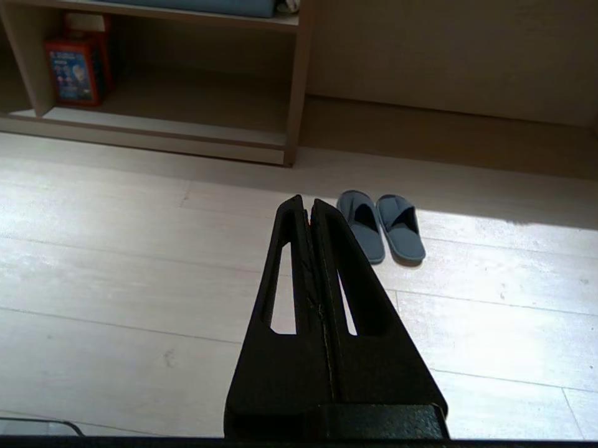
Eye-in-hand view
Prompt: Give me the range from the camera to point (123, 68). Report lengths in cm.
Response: 153.7 cm

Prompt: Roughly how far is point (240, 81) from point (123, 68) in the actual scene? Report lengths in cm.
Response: 46.4 cm

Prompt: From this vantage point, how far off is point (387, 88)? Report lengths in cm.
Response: 164.1 cm

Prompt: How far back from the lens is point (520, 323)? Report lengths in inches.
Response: 36.8 in

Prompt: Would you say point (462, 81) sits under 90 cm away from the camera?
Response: No

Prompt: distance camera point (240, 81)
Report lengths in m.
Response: 1.538 m

